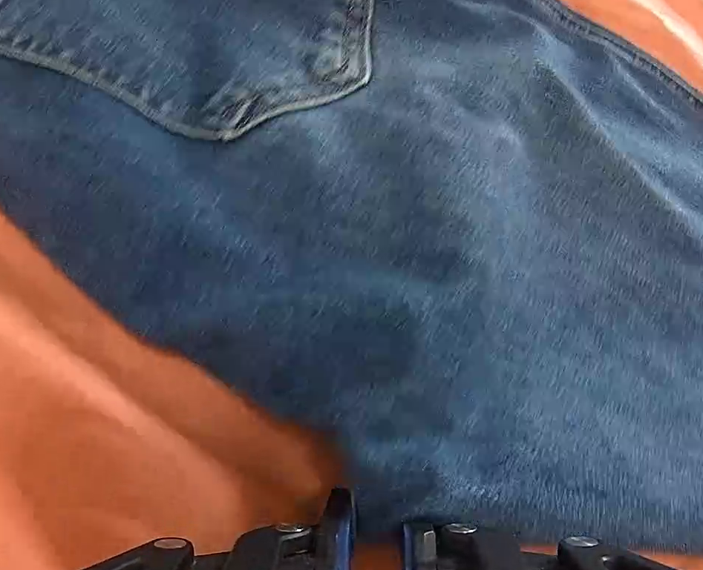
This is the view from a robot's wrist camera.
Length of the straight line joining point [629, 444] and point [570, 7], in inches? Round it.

~10 in

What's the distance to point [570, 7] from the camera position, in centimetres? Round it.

Point [570, 7] sits about 29 cm away.

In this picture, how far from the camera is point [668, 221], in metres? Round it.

The depth is 0.23 m.

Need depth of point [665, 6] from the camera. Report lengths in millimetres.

It's 338 mm away.

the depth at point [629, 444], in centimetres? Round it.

Depth: 16 cm.

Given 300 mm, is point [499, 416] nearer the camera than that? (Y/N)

Y

